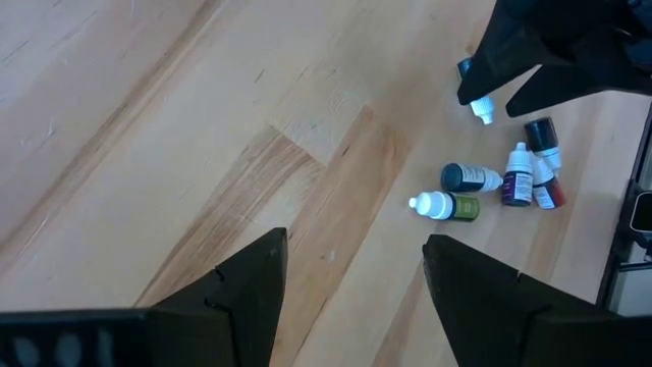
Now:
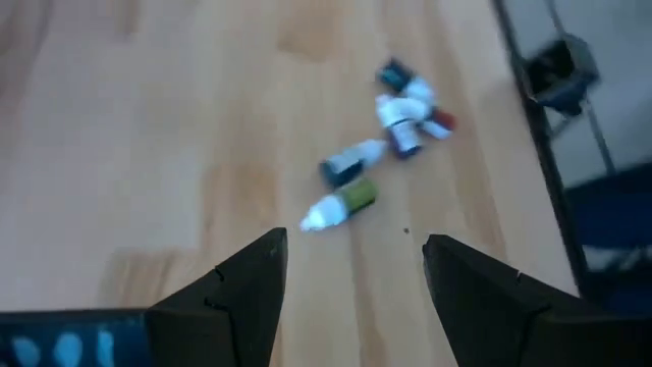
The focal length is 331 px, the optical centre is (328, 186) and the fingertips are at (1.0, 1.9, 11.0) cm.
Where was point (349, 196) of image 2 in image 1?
[457, 204]
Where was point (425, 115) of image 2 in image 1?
[545, 182]
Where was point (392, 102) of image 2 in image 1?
[528, 154]
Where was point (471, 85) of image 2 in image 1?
[587, 184]
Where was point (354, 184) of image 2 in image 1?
[465, 197]
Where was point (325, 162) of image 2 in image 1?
[456, 166]
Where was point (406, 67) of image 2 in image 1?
[555, 135]
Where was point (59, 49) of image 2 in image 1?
out of view
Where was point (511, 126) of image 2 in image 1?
[598, 237]
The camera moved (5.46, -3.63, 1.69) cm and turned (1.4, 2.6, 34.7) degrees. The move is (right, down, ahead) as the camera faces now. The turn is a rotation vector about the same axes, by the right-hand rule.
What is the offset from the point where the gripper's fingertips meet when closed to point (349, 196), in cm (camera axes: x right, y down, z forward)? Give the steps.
Same point in image 1: (457, 204)
Lens distortion: small
Without the rotation = (457, 204) rotated by (-1.4, -2.6, -34.7) degrees = (431, 140)
Disparity in x = 431 − 349 = 82 px
Pixels from centre = 431 − 328 = 103 px
Depth = (focal length × move right − pixels from centre × move ahead) ÷ disparity = (331 × 5.46 − 103 × 1.69) ÷ 82 = (1807.26 − 174.07) ÷ 82 = 1633.19 ÷ 82 = 19.9 cm
Right of the camera = (x − centre x) × depth ÷ focal length = (349 − 328) × 19.9 ÷ 331 = 1.3 cm
Down from the camera = (y − centre y) × depth ÷ focal length = (196 − 186) × 19.9 ÷ 331 = 0.6 cm
From the fingertips = (right, down, depth) − fingertips = (1.3, 0.6, 19.9) − (1.0, 1.9, 11.0) = (0.3, -1.3, 8.9) cm
Would the fingertips close on that exact spot? no
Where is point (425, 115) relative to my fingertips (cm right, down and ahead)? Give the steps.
Same point in image 1: (545, 182)
Lens distortion: small
Without the rotation = (545, 182) rotated by (-1.4, -2.6, -34.7) degrees = (487, 75)
Disparity in x = 487 − 425 = 62 px
Pixels from centre = 487 − 328 = 159 px
Depth = (focal length × move right − pixels from centre × move ahead) ÷ disparity = (331 × 5.46 − 159 × 1.69) ÷ 62 = (1807.26 − 268.71) ÷ 62 = 1538.55 ÷ 62 = 24.8 cm
Right of the camera = (x − centre x) × depth ÷ focal length = (425 − 328) × 24.8 ÷ 331 = 7.3 cm
Down from the camera = (y − centre y) × depth ÷ focal length = (115 − 186) × 24.8 ÷ 331 = -5.3 cm
From the fingertips = (right, down, depth) − fingertips = (7.3, -5.3, 24.8) − (1.0, 1.9, 11.0) = (6.3, -7.2, 13.8) cm
Would the fingertips close on that exact spot? no
